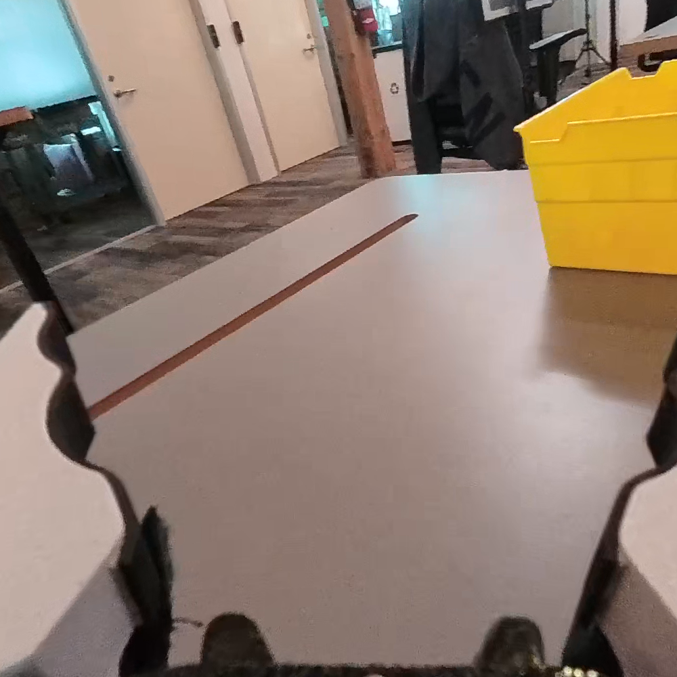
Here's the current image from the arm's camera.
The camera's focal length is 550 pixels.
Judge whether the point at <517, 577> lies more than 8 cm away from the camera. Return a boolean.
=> True
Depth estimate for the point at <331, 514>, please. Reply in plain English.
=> The estimated depth of the point at <331, 514> from the camera is 23.7 cm.
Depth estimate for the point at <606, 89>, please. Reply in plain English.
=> Relative to the camera, the point at <606, 89> sits at a depth of 43.8 cm.
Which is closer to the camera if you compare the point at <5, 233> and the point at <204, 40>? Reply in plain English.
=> In this photo, of the point at <5, 233> and the point at <204, 40>, the one closer to the camera is the point at <5, 233>.
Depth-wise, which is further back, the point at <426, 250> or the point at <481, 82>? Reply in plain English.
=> Of the point at <426, 250> and the point at <481, 82>, the camera is farther from the point at <481, 82>.
